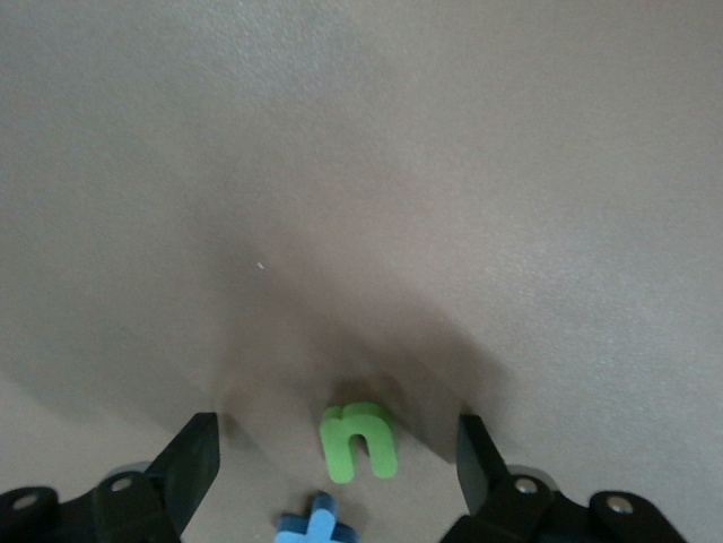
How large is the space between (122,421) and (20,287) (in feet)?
0.183

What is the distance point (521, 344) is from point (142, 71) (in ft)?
0.469

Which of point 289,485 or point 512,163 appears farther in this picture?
point 289,485

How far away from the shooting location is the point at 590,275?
135mm

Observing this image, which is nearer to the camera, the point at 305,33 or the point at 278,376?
the point at 305,33

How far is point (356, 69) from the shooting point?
126 mm

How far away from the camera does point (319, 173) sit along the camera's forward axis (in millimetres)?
132

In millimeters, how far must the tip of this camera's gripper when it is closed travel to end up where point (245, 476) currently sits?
35

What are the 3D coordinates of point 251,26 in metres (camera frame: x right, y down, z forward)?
(-0.033, -0.072, 0.125)

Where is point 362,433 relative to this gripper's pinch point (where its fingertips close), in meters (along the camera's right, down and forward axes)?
(0.009, -0.012, -0.025)

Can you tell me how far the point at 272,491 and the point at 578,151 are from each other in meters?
0.151

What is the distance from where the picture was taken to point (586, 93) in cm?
12.5

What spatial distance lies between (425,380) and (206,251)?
82 millimetres

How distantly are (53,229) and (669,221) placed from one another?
0.629ft

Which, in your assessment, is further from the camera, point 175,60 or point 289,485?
point 289,485

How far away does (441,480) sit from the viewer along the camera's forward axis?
0.151 meters

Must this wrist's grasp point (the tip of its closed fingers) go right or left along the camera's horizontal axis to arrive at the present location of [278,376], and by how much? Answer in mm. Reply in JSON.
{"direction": "left", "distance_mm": 19}

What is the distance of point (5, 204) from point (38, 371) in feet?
0.187

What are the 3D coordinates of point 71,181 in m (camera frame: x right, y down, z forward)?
(-0.092, -0.030, 0.136)

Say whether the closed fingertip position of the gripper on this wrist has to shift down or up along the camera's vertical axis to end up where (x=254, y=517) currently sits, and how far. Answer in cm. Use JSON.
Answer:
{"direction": "down", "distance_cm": 2.5}

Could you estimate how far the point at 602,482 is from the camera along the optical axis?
0.148 metres

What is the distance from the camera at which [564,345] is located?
0.140 m

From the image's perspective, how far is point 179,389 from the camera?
14.9 centimetres

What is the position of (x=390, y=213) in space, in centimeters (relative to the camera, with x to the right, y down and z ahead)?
(0.8, -1.9, 13.4)

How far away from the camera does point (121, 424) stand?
152mm
